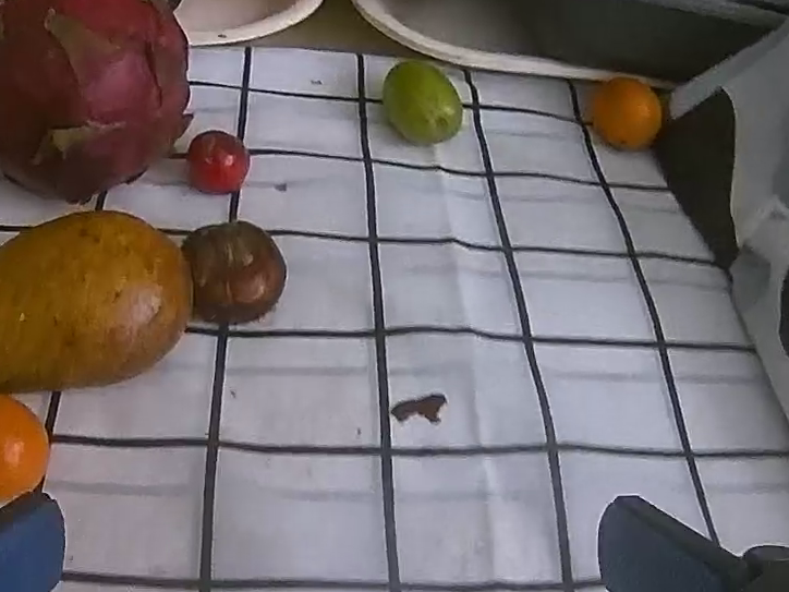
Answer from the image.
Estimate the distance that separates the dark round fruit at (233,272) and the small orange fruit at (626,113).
17.3 cm
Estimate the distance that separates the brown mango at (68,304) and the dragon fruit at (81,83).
6.9 cm
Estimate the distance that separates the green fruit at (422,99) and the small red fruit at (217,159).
7.9 cm
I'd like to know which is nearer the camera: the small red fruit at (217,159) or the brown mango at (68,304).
the brown mango
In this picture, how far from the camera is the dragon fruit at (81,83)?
22.5 cm
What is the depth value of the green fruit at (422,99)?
29.1 cm
